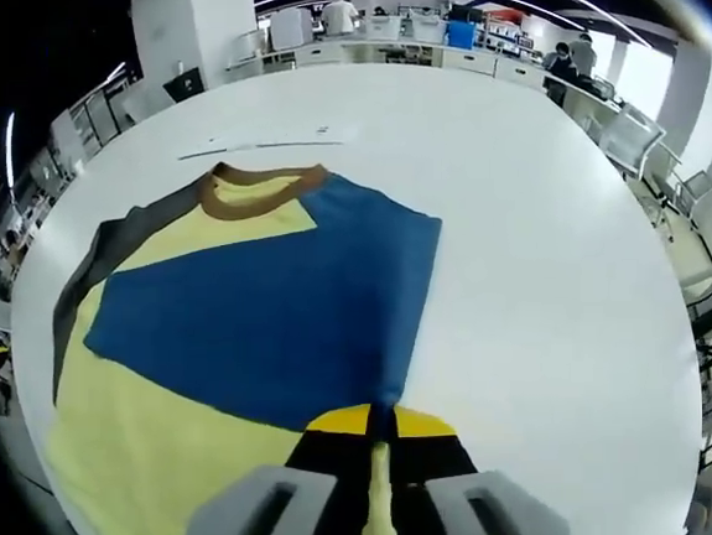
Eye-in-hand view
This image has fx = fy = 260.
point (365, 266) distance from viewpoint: 15.8 centimetres
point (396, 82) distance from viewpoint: 46.6 centimetres
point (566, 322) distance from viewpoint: 13.1 centimetres
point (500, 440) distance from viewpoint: 9.7 centimetres
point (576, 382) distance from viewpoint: 10.6 centimetres
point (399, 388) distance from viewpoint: 11.7 centimetres
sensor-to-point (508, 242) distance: 17.5 centimetres
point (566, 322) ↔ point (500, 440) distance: 9.3 centimetres
